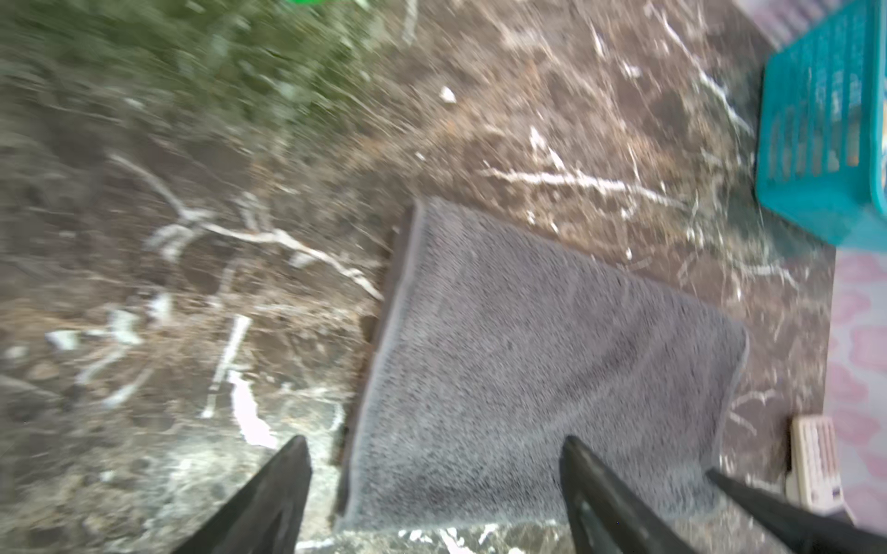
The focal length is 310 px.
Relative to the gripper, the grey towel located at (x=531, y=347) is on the right.
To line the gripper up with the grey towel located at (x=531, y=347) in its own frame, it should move 8.2 centimetres right and 7.2 centimetres down.
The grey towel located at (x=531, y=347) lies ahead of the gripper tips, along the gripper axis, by 13.6 centimetres.
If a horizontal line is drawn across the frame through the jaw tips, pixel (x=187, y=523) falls below it.
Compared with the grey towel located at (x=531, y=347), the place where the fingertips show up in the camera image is lower.
